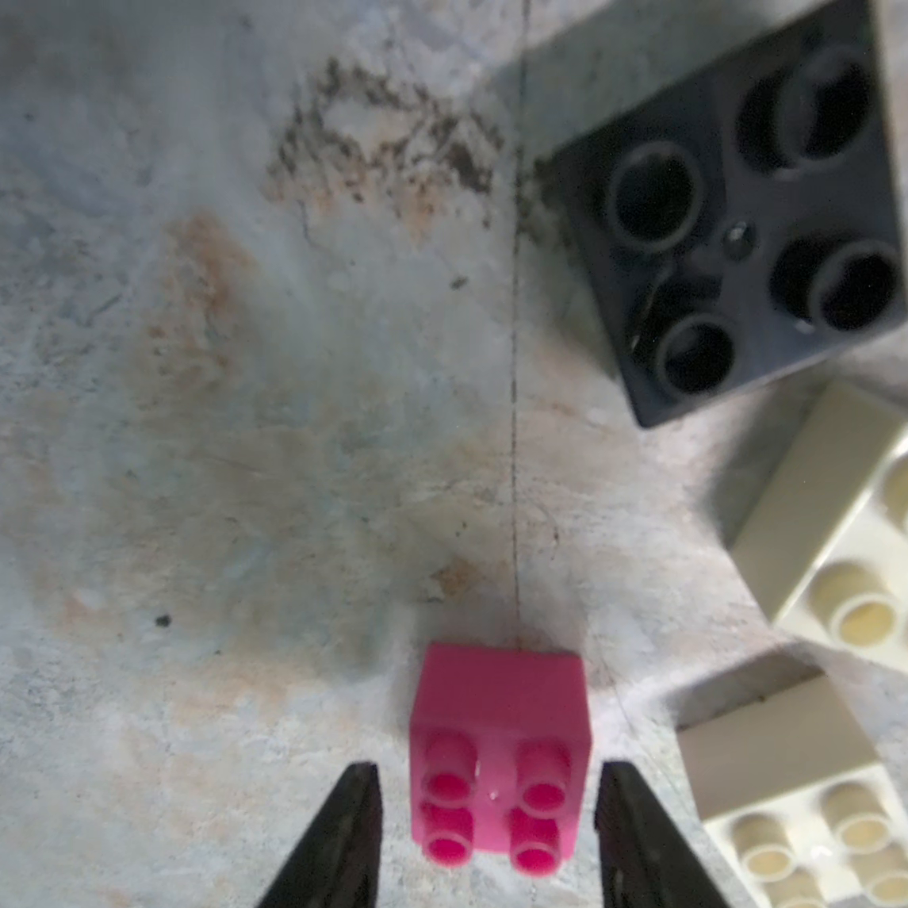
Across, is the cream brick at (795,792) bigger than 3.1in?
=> no
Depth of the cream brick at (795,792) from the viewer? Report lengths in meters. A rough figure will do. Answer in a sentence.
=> From the viewpoint of this photo, the cream brick at (795,792) is 0.09m away.
